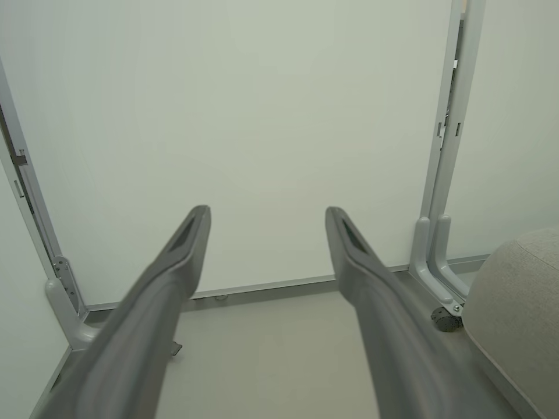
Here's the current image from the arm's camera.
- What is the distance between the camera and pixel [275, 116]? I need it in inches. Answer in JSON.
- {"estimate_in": 25.1}
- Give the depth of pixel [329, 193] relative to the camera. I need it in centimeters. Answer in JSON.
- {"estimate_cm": 74.2}
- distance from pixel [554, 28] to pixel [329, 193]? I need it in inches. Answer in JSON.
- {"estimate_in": 26.7}
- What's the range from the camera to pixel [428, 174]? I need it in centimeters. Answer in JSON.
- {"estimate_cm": 78.3}
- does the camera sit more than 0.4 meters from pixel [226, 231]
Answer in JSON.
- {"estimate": true}
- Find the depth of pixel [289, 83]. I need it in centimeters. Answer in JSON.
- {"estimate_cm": 61.8}
